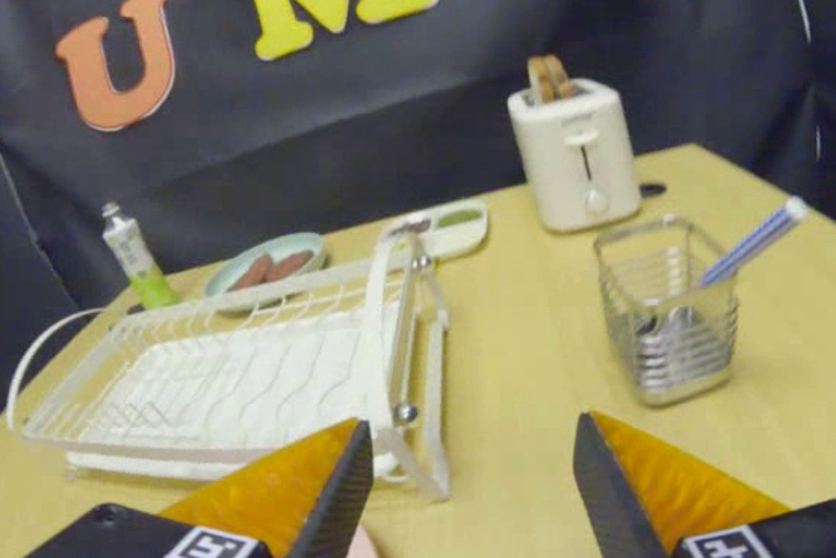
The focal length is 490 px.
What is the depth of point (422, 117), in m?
0.799
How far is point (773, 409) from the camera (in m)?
0.231
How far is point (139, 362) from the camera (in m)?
0.477
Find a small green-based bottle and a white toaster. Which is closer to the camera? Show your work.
Small green-based bottle: at (124, 235), depth ≈ 56.4 cm
White toaster: at (575, 144), depth ≈ 50.5 cm
Comparison: 50.5 < 56.4
Closer to the camera: white toaster
